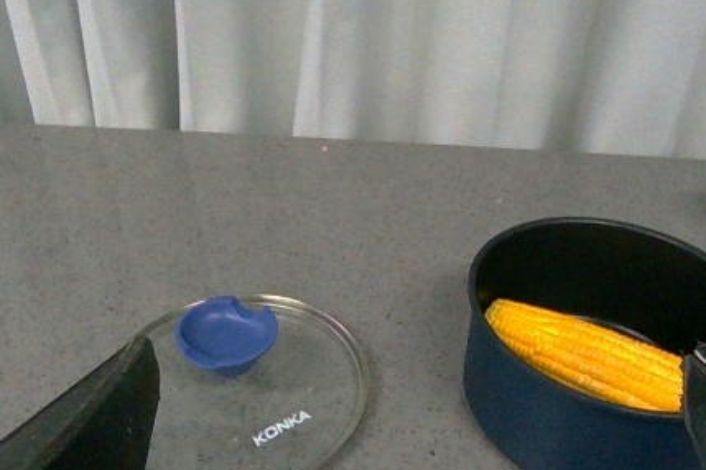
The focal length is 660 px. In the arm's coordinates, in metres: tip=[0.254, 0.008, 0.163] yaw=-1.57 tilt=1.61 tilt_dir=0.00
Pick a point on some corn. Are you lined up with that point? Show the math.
Corn: at (621, 368)
Where the gripper would land if lowered straight down: below the picture
Offset right in the picture ≈ 0.144 m
Offset up in the picture ≈ 0.199 m
Picture right, in the arm's axes = (cos(yaw), sin(yaw)) = (cos(-1.57), sin(-1.57)) = (0.001, -1.000)
Picture up, in the arm's axes = (-sin(yaw), cos(yaw)) = (1.000, 0.001)
Move = offset right · picture right + offset up · picture up = 0.144 · (0.001, -1.000) + 0.199 · (1.000, 0.001) = (0.199, -0.144) m
Goal = tip + move = (0.254, 0.008) + (0.199, -0.144) = (0.453, -0.136) m
Distance to move = √(0.199² + (-0.144)²) = 0.246 m
Lined up (within 0.02 m)? 0.246 ≥ 0.02, so no
